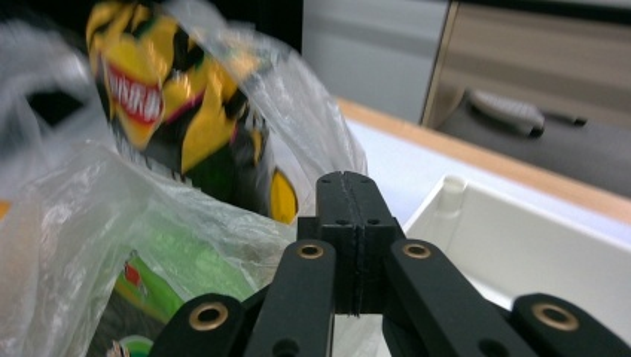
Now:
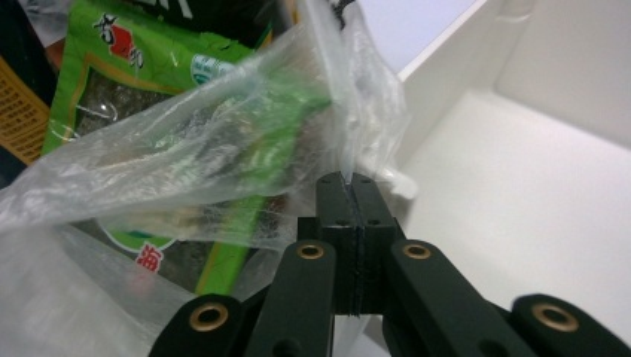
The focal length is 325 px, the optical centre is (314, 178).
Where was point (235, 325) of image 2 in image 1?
on the gripper
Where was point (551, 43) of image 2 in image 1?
[483, 233]
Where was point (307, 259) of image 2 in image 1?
on the gripper
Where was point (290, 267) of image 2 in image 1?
on the gripper
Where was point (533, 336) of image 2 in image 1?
on the gripper
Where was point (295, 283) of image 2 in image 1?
on the gripper
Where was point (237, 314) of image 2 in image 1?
on the gripper
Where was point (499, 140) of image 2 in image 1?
hidden
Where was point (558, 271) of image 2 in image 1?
out of view
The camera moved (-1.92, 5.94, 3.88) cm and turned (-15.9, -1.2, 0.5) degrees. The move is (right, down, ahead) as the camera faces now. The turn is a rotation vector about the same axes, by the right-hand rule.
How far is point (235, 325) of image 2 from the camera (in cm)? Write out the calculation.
Same point in image 1: it moves with the camera, so can't triangulate
Depth: about 5.3 cm
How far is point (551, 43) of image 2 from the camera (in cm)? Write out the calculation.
Same point in image 1: (483, 233)
Lens distortion: small
Corrected for the turn = (483, 233) rotated by (15.9, 1.2, -0.5) degrees = (491, 141)
Parallax in y = 141 - 43 = 98 px
Pixels from centre = 141 - 178 = -37 px
Depth = (focal length * move down - pixels from centre * move ahead) / parallax = (325 * 5.94 - (-37) * 3.88) / 98 = (1930.5 - (-143.56)) / 98 = 2074.06 / 98 = 21.2 cm
